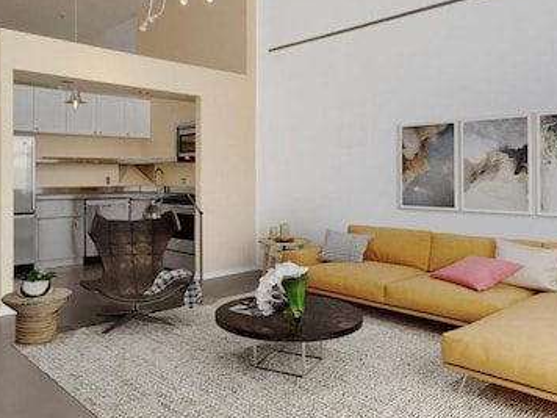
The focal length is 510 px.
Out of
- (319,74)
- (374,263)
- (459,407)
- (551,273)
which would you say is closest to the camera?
(459,407)

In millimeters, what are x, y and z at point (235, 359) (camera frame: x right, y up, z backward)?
(-297, -998, -3459)

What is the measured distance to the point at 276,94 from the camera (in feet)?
21.0

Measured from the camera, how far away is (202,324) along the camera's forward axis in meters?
4.22

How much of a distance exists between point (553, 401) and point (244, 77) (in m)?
4.87

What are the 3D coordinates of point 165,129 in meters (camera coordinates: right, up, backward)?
(-1.80, 1.26, -7.92)

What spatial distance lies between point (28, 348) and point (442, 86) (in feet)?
13.7

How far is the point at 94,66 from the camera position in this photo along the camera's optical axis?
4.91 meters

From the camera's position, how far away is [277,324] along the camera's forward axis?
3.17 m

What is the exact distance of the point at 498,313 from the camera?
338 centimetres

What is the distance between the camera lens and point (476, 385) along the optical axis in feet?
10.4

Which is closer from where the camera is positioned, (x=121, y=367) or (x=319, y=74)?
(x=121, y=367)

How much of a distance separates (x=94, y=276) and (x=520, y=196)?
15.0ft

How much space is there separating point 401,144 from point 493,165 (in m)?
0.90

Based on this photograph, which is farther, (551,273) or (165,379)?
(551,273)

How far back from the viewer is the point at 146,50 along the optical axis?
7.99 metres

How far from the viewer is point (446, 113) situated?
494 centimetres

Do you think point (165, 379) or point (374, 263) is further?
point (374, 263)

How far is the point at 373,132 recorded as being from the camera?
5492 millimetres

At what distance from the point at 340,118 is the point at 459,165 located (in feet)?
4.72

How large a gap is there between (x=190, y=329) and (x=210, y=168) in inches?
97.4

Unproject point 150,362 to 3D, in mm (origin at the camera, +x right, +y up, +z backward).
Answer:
(-844, -1005, -3353)

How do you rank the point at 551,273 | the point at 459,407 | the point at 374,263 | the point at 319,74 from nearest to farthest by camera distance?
1. the point at 459,407
2. the point at 551,273
3. the point at 374,263
4. the point at 319,74
